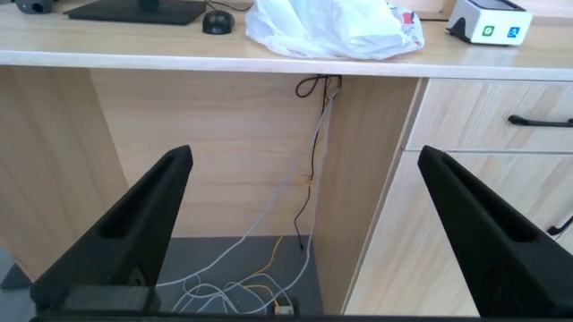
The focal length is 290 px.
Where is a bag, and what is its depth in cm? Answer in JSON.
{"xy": [336, 26], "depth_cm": 34.8}
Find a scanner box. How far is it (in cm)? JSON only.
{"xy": [489, 18], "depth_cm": 49.9}
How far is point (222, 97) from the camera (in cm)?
85.8
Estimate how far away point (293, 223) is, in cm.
121.3
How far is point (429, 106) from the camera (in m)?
0.460
